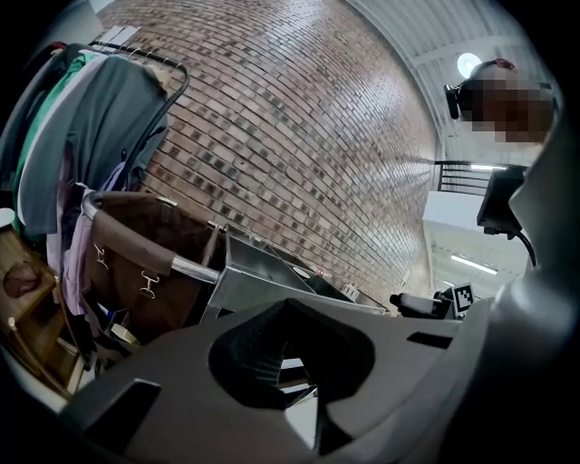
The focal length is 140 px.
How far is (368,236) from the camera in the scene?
1.152 metres

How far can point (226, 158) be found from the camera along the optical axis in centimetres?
58.8

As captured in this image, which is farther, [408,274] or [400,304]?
[408,274]

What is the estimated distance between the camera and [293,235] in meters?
0.823

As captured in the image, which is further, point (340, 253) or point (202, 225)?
point (340, 253)

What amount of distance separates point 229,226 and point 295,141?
0.588 m

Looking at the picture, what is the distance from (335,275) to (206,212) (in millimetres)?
1034

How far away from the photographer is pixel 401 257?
5.550ft

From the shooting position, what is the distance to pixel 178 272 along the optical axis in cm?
17.8

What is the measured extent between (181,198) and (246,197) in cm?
31.8

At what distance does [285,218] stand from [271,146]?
15.96 inches

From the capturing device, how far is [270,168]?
68.5 cm

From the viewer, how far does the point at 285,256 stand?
27.45 inches

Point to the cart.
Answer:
[263,272]

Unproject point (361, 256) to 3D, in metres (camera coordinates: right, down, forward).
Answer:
(0.690, 0.255, 1.170)

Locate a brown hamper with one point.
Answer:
(135, 263)

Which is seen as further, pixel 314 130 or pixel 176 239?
pixel 314 130

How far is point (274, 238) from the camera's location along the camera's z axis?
2.549 feet

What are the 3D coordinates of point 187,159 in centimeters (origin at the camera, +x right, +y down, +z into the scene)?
(-46.6, -32.2, 51.6)
